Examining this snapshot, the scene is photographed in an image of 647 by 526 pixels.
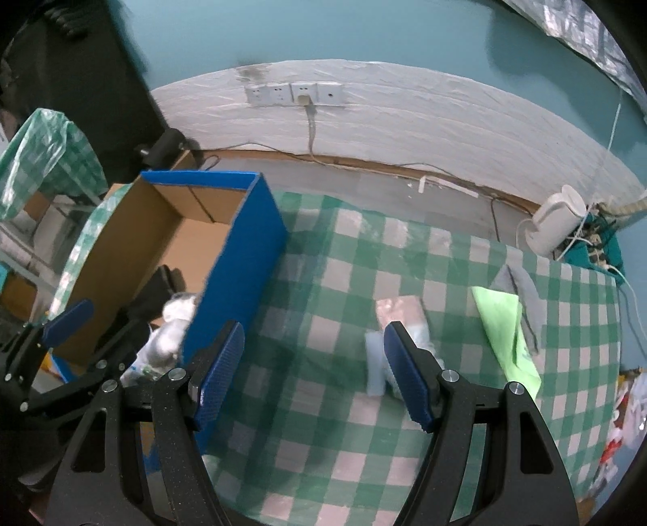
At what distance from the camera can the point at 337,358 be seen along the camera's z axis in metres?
0.25

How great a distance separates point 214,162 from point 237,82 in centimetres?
42.2

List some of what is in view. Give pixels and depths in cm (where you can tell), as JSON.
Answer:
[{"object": "grey cloth", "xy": [522, 291], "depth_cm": 21.9}, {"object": "lime green cloth", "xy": [506, 332], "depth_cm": 22.3}, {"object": "white kettle-like appliance", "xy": [554, 219]}]

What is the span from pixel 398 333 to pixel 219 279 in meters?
0.15

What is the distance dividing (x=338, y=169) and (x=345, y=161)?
0.04m

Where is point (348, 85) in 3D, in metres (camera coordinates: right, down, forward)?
(0.103, -0.516, 0.594)

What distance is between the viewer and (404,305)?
0.24m

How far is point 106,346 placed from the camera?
96 millimetres

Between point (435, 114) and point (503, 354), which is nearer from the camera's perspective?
point (503, 354)

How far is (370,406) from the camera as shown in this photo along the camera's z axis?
225mm

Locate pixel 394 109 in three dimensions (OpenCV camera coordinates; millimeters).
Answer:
(245, -456, 619)

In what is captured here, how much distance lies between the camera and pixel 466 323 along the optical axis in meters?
0.25

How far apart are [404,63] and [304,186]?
546mm

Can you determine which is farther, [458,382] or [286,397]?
[286,397]

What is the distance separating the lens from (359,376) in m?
0.24

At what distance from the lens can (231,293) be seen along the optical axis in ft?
0.72

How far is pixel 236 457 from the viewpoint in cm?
20.1

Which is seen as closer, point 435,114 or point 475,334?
point 475,334
